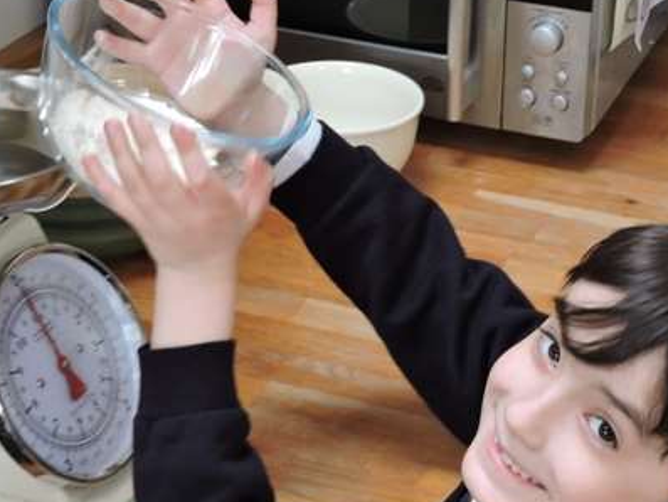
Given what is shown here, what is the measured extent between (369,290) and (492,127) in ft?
1.56

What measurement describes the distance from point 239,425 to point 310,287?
0.48 m

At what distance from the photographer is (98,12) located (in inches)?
46.4

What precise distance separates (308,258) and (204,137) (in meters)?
0.58

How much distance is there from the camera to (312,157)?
127cm

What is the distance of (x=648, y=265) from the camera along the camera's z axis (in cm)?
98

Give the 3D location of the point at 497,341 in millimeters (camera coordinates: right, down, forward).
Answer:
(114, 63, 1253)

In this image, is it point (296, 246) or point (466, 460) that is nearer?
point (466, 460)

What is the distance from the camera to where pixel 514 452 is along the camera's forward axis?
1.02 metres

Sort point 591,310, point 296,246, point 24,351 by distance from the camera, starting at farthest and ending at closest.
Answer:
1. point 296,246
2. point 24,351
3. point 591,310

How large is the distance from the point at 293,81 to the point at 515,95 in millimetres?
564

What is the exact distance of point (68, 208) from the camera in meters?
1.48

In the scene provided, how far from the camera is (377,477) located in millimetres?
1282

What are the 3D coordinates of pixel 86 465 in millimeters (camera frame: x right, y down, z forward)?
(-168, 146, 1206)

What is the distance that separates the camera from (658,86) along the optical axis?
73.1 inches

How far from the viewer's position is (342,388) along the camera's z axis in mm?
1383

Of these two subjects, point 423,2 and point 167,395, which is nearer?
point 167,395

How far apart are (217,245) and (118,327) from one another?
231 mm

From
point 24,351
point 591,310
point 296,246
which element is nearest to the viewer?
point 591,310

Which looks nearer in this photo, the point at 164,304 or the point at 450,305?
the point at 164,304

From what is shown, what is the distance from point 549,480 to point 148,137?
0.29m

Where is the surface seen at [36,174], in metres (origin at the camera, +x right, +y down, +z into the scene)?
(-0.19, -0.05, 1.14)

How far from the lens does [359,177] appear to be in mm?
1276
